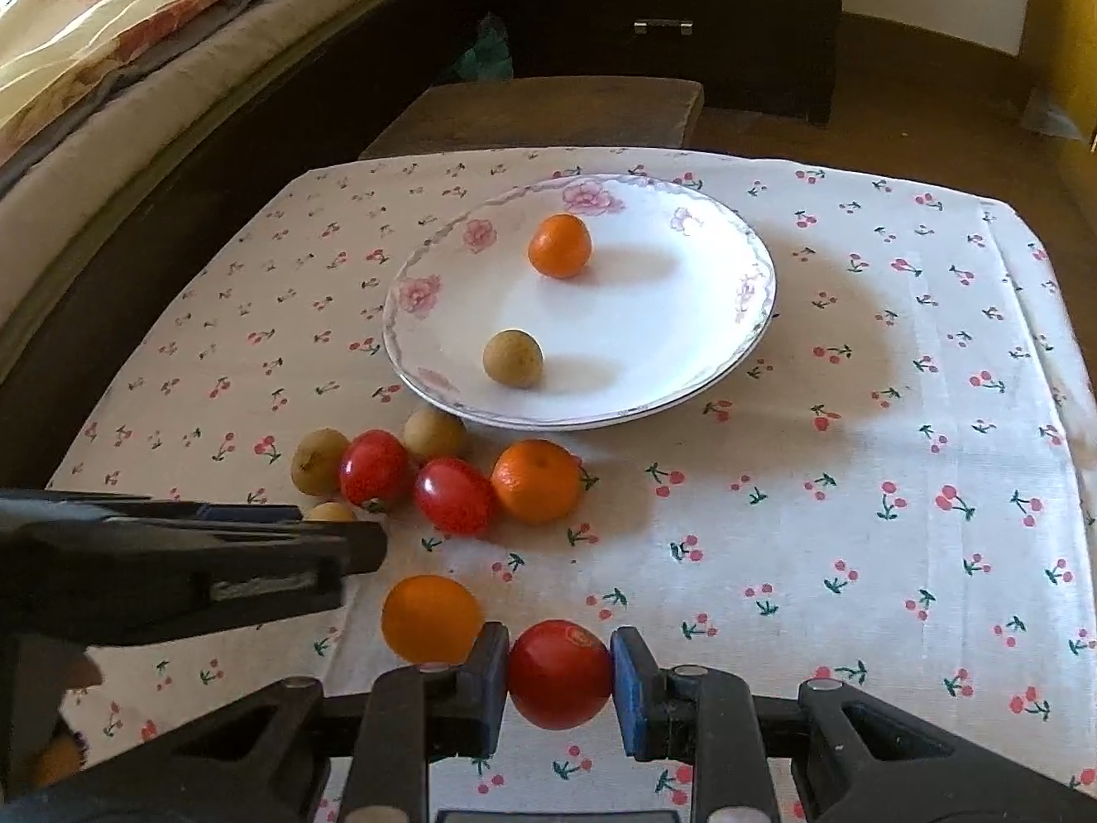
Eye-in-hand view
[request] To hold on to the brown fruit located at (313, 469) for as long as possible while panning, which way should the camera go, left or right?
[reply] Left.
[request] Compared with the small red tomato located at (558, 678), does the orange fruit located at (534, 476) need the focus ring turned more toward minimum focus?
[reply] No.
[request] If the small red tomato located at (558, 678) were picked up and set down right beside the brown fruit located at (313, 469), would it have moved mostly toward the camera or away from the camera?
[reply] Away from the camera.
[request] To drag the brown fruit located at (313, 469) away from the small red tomato located at (558, 678), should I pull it rightward in the picture?
[reply] No.
[request] Scanning the photo bottom row first and moving up, which gets encountered earlier, the brown fruit located at (313, 469) or the small red tomato located at (558, 678)?
[reply] The small red tomato.
